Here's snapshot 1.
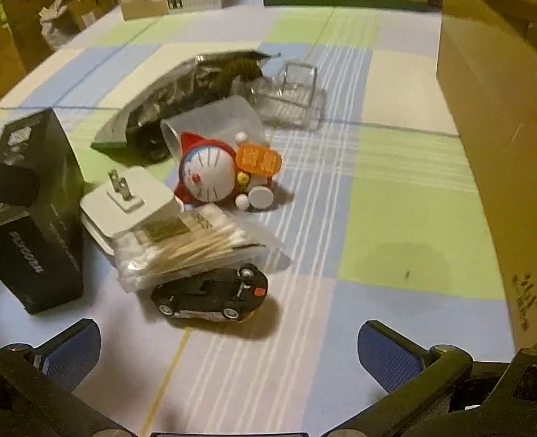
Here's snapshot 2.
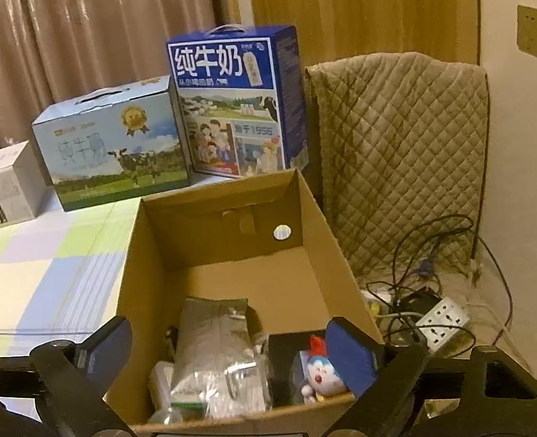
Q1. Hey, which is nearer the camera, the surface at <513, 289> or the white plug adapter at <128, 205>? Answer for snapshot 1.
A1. surface at <513, 289>

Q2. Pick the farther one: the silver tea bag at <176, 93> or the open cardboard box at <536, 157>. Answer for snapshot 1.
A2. silver tea bag

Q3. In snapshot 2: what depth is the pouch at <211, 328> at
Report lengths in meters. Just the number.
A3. 0.408

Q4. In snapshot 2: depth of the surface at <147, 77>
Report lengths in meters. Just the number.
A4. 1.539

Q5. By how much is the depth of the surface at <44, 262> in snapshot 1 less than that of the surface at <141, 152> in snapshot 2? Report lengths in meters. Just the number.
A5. 0.507

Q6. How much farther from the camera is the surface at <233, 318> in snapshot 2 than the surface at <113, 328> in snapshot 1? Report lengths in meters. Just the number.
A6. 0.195

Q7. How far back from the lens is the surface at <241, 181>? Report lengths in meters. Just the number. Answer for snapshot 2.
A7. 0.510

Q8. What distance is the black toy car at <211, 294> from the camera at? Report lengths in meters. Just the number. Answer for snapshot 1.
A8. 0.210

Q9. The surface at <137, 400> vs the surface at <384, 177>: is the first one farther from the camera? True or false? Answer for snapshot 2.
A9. false

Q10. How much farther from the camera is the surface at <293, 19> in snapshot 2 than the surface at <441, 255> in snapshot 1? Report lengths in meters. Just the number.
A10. 0.460

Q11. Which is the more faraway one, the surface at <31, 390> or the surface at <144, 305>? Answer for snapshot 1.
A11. surface at <144, 305>

